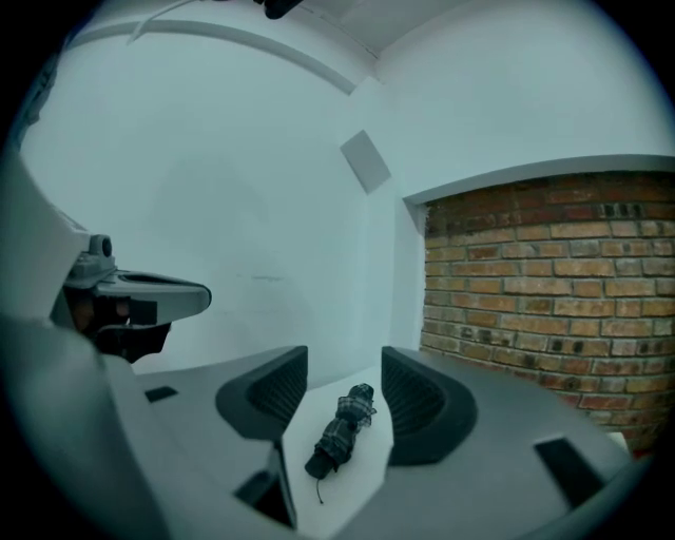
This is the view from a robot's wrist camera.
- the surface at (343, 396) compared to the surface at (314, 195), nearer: surface at (343, 396)
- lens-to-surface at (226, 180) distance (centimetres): 35
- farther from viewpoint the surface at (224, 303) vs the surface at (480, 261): surface at (480, 261)
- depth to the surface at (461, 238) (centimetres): 52
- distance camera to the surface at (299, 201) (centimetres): 49
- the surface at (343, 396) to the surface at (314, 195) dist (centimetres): 63
